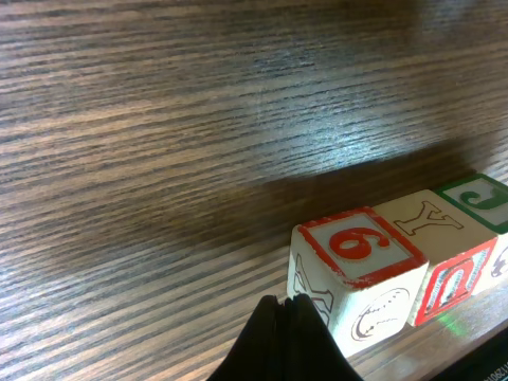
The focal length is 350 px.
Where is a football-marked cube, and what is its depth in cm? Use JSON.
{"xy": [358, 266], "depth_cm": 9.1}
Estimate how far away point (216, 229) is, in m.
0.091
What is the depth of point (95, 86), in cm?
6.1
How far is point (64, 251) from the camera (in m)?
0.074
